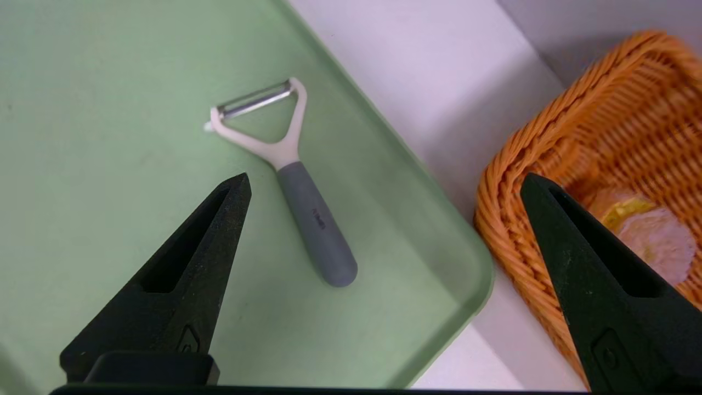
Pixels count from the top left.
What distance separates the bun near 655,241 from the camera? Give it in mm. 221mm
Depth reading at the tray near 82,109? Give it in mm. 218mm
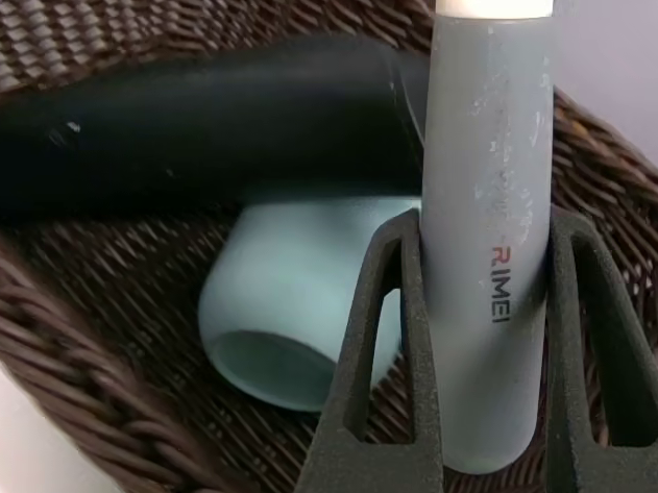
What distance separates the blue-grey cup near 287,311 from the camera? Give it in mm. 203mm
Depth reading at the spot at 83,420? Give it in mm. 151mm
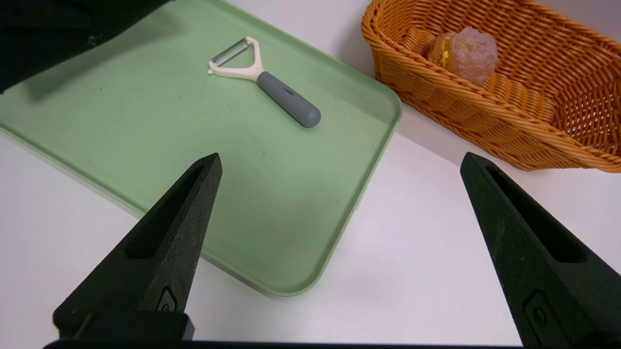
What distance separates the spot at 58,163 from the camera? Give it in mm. 285mm
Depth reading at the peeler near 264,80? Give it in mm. 346mm
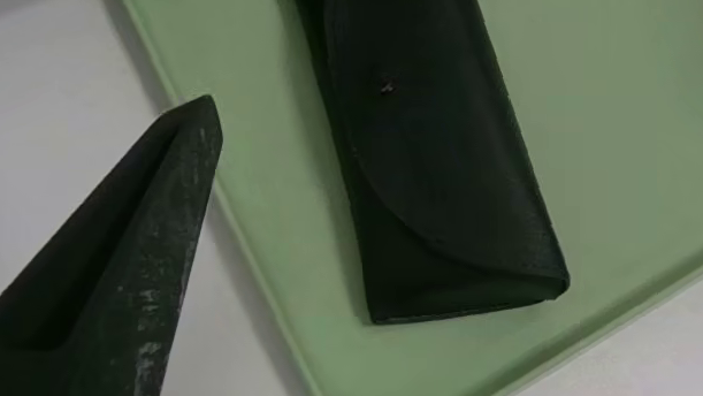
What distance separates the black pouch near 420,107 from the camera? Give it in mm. 266mm
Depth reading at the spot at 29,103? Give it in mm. 296mm
